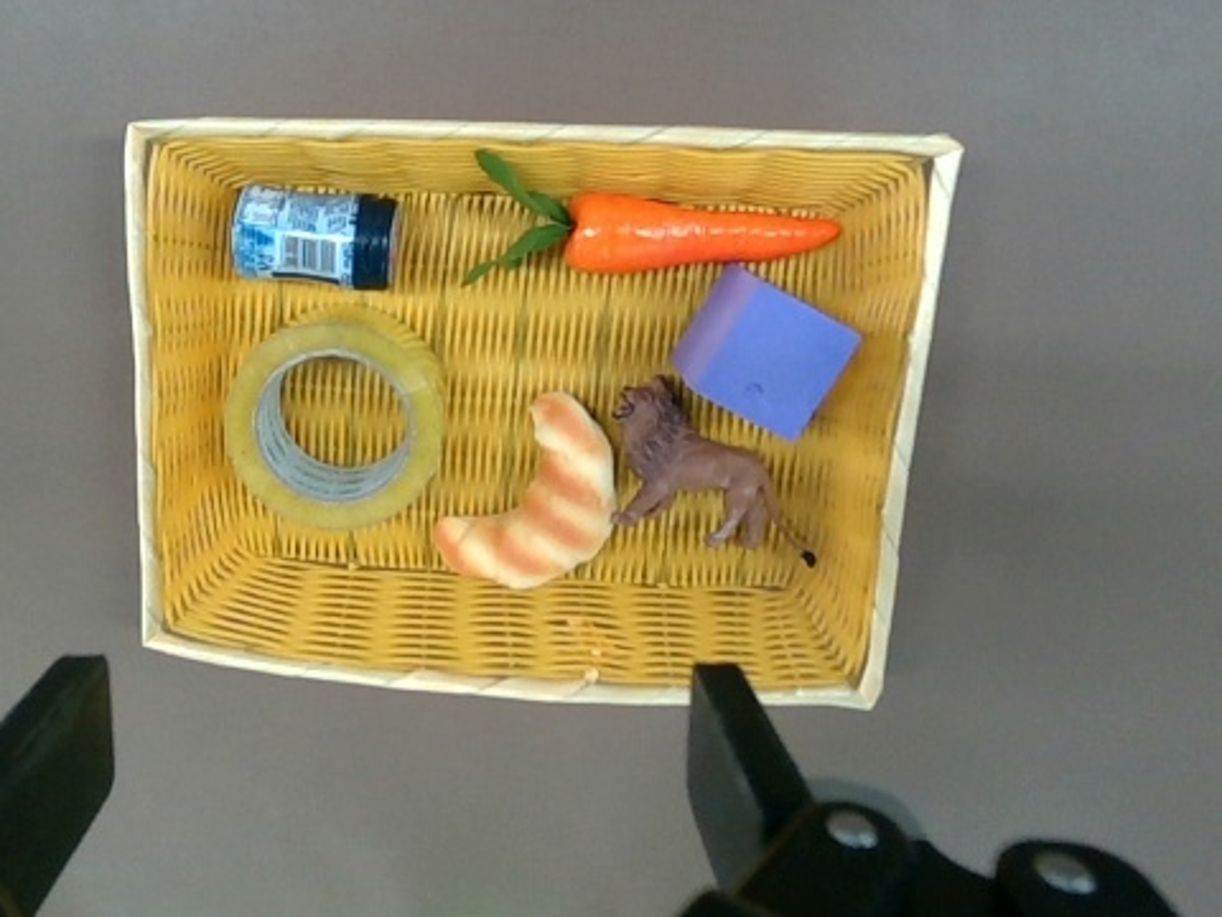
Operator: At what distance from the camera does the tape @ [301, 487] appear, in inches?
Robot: Around 20.3 in
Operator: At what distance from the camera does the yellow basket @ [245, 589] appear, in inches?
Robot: Around 21.8 in
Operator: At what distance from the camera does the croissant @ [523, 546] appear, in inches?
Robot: Around 20.7 in
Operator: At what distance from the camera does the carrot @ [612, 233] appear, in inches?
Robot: Around 19.2 in
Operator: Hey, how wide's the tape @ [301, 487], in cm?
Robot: Around 11.1 cm
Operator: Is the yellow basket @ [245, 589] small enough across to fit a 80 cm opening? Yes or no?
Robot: Yes
